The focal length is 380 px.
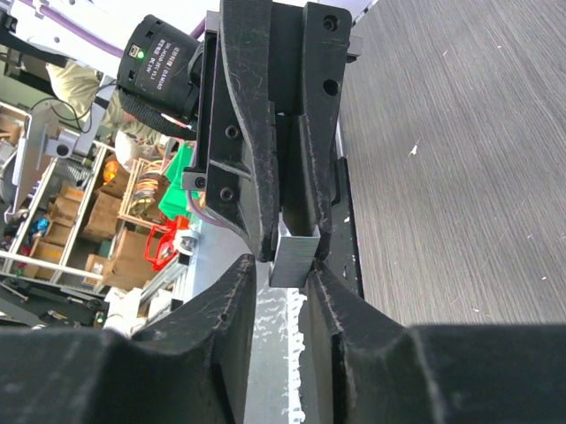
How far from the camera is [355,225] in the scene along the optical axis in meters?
0.46

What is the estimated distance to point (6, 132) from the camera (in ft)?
12.18

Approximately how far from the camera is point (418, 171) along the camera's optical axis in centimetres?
40.9

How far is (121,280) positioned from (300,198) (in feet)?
11.50

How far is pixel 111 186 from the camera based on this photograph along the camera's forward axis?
385.3 centimetres

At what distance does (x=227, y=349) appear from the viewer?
0.271ft

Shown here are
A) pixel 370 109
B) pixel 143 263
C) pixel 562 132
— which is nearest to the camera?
pixel 562 132

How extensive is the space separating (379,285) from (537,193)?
0.555 ft

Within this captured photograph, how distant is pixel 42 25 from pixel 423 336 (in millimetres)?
400

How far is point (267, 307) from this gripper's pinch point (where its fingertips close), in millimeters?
423

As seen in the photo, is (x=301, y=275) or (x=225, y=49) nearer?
(x=301, y=275)

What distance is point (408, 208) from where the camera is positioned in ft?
1.33

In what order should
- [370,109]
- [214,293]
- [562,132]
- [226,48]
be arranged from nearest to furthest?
[214,293] → [226,48] → [562,132] → [370,109]

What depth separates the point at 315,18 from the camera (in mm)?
170

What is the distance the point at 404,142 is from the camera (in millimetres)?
443

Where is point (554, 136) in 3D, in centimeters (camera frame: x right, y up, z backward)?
(21.8, 6.1, -30.1)

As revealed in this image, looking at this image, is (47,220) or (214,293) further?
(47,220)

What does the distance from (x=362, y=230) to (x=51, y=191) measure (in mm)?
3983

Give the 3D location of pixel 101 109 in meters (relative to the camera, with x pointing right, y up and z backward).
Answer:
(-0.386, 0.217, -0.815)

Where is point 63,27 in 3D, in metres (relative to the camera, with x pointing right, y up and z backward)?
(-0.186, 0.156, -0.325)

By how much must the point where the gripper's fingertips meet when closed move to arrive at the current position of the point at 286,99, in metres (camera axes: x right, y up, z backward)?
(0.003, 0.071, -0.023)

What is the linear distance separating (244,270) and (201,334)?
5.0 cm

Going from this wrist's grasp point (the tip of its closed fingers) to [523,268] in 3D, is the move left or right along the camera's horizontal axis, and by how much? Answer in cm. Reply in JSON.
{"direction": "right", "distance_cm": 18.4}

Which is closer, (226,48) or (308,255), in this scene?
(308,255)

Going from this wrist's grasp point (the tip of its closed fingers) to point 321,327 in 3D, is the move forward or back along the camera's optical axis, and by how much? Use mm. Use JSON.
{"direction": "back", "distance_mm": 57}

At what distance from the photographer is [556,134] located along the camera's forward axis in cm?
30.1

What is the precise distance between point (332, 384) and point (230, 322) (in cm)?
2.7
